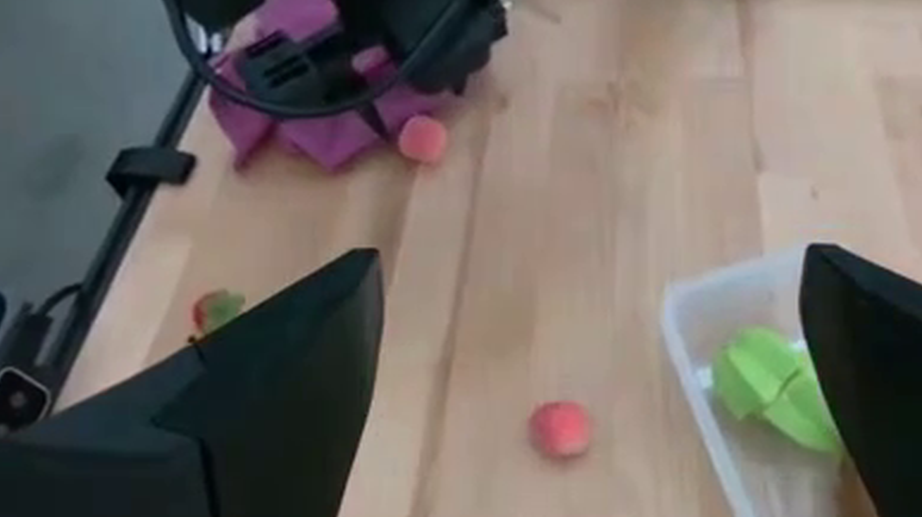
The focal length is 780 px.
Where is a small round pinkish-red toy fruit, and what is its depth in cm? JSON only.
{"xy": [556, 425], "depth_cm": 40.7}
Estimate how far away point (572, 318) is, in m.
0.468
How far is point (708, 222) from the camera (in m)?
0.505
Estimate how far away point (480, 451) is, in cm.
42.0
